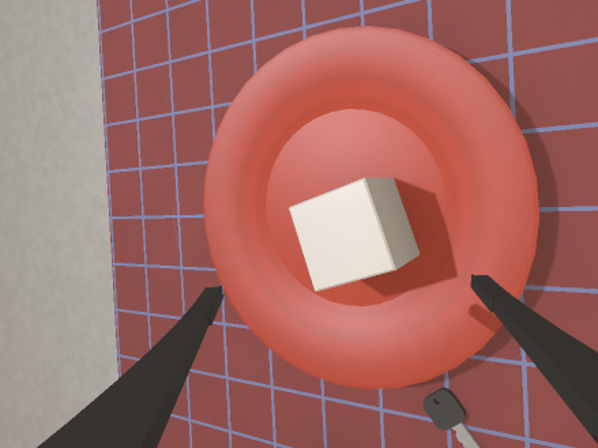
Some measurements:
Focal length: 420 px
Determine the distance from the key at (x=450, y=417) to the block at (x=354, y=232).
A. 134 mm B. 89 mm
A

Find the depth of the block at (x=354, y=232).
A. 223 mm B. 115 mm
A

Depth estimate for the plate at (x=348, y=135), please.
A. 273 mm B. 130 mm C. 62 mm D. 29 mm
A

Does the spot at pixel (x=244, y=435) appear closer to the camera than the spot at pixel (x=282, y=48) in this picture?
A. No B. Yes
A

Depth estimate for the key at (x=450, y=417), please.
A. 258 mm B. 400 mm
A

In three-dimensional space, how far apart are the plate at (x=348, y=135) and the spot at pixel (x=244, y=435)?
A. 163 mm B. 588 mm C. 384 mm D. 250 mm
D

